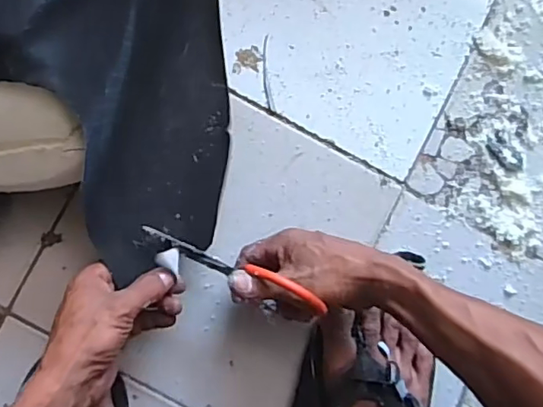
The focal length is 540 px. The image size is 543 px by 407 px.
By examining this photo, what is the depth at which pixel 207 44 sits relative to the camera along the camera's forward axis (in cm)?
52.3

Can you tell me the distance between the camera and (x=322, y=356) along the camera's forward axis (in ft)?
1.872

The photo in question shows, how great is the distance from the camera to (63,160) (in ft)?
1.480

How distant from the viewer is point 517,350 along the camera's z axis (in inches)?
16.20

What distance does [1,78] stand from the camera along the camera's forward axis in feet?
1.267

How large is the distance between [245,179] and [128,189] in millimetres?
127

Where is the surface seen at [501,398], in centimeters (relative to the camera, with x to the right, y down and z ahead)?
(16.1, 13.2, 42.4)

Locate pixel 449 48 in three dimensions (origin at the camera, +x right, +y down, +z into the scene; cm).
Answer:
(18.9, -16.7, 56.6)

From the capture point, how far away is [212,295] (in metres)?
0.574

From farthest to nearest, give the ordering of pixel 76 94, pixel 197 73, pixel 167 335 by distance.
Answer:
pixel 167 335, pixel 197 73, pixel 76 94

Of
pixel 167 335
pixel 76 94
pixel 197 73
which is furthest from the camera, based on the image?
pixel 167 335

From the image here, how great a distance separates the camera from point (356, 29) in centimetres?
55.6

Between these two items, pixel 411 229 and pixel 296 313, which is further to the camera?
pixel 411 229

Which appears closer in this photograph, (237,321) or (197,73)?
(197,73)

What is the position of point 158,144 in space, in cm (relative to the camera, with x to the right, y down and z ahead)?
(-10.7, -5.8, 50.7)

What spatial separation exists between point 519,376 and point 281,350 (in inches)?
9.70

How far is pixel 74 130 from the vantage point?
433mm

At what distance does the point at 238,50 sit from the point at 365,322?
0.298 m

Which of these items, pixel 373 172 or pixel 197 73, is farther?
pixel 373 172

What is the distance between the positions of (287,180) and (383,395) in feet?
0.709

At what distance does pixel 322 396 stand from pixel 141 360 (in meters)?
0.179

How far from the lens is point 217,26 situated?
52.9cm

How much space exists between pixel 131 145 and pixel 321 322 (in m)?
0.256
